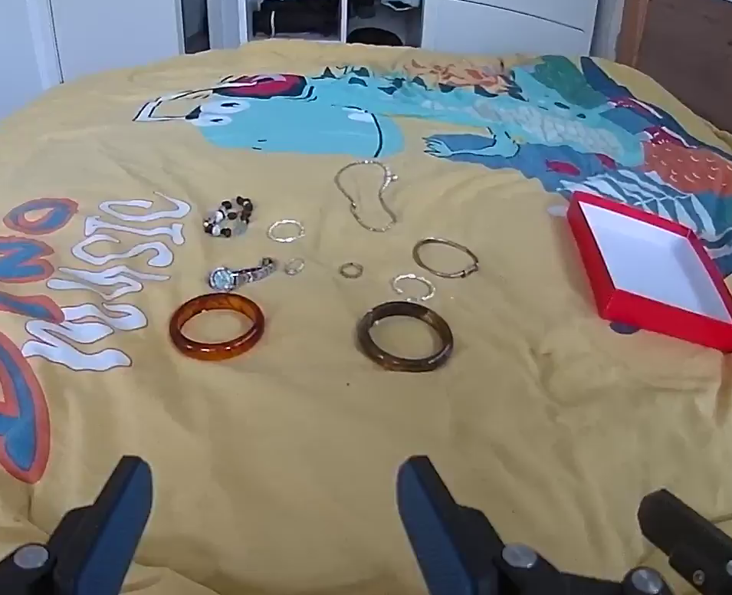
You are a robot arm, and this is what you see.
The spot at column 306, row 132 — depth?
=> 70.5 centimeters
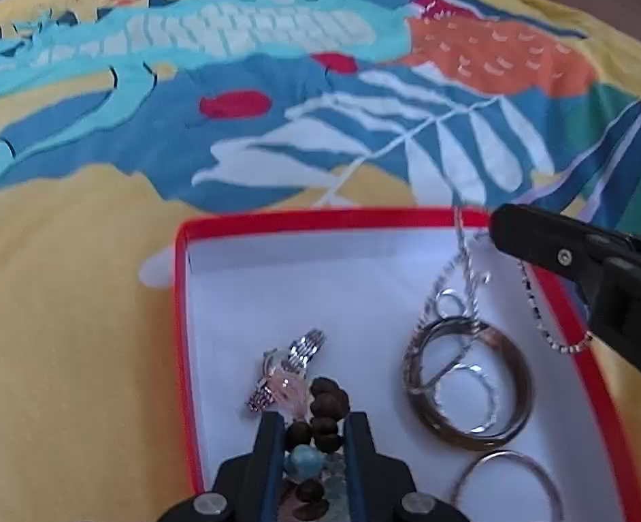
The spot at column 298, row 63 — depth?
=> 40.0 centimeters
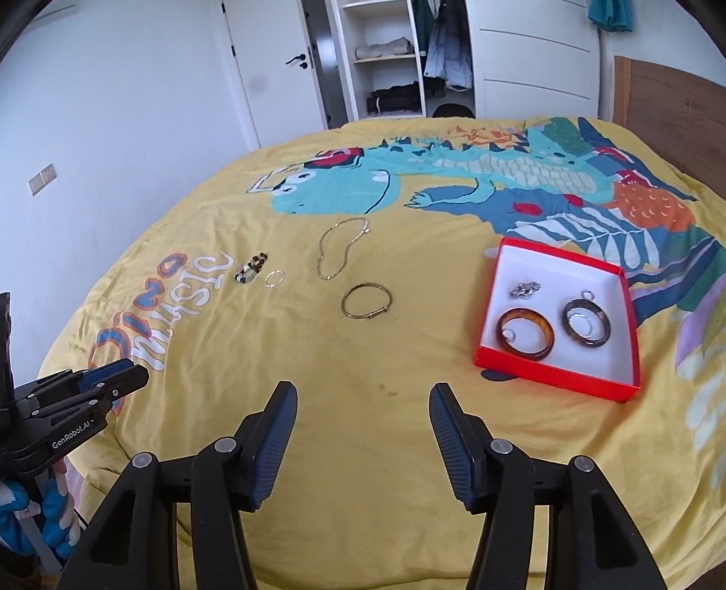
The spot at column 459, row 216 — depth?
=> 50.8 centimeters
